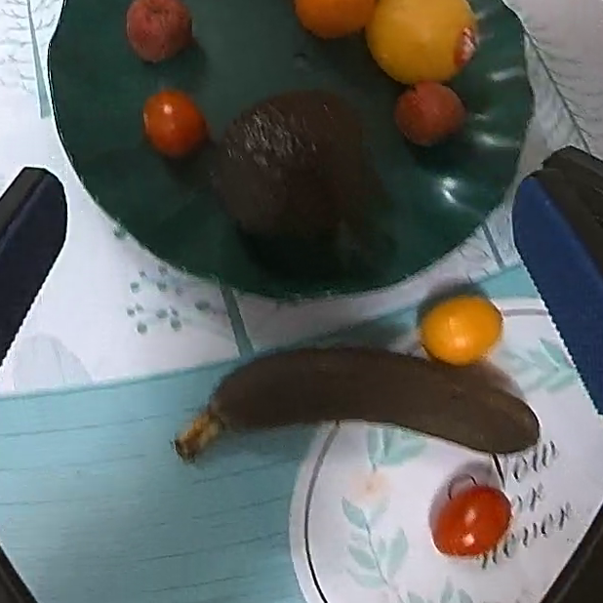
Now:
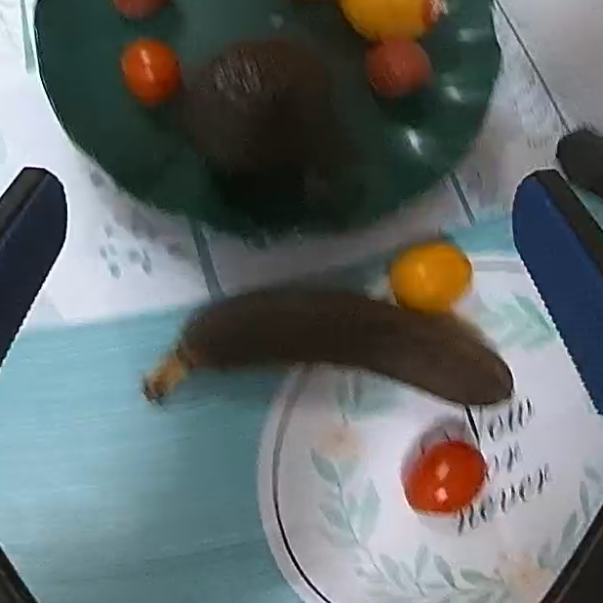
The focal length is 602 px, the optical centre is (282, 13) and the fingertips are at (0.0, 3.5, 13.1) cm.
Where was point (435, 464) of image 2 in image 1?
[463, 511]
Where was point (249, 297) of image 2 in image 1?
[279, 355]
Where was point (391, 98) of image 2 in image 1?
[423, 145]
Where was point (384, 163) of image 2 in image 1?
[416, 214]
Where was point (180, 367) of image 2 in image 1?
[212, 425]
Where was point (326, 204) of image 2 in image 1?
[357, 259]
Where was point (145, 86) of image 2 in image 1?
[168, 136]
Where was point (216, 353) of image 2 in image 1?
[246, 410]
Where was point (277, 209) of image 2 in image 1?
[308, 266]
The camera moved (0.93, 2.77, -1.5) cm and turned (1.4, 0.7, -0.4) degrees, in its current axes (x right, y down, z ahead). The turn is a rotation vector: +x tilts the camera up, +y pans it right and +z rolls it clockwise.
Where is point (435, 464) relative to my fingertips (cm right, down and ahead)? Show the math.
Match in image 1: (463, 511)
Lens distortion: too large to triangulate
Depth ≈ 18.4 cm
Right of the camera ≈ 6.1 cm
Down from the camera ≈ 18.0 cm
Offset = (right, down, depth) - fingertips = (6.1, 18.0, 18.4) - (0.0, 3.5, 13.1) = (6.1, 14.5, 5.3) cm
Between the fingers? no
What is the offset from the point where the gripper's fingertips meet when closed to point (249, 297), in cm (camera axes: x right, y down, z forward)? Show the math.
Match in image 1: (279, 355)
Lens distortion: too large to triangulate
Depth ≈ 21.7 cm
Right of the camera ≈ -1.3 cm
Down from the camera ≈ 11.1 cm
Offset = (right, down, depth) - fingertips = (-1.3, 11.1, 21.7) - (0.0, 3.5, 13.1) = (-1.3, 7.6, 8.6) cm
Between the fingers? no
